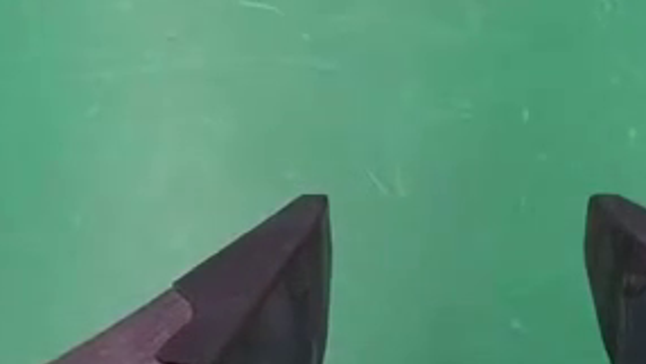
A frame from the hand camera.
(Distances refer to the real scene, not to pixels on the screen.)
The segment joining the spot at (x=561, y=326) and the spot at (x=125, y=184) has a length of 118 mm.
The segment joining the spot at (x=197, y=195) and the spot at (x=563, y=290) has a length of 97 mm.
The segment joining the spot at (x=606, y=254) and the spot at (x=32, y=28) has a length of 192 mm.
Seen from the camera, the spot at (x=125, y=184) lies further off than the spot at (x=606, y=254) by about 107 mm.
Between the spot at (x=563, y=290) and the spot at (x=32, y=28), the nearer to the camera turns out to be the spot at (x=563, y=290).
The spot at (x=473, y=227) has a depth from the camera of 189 mm.
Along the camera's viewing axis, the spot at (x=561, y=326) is 176 mm out.
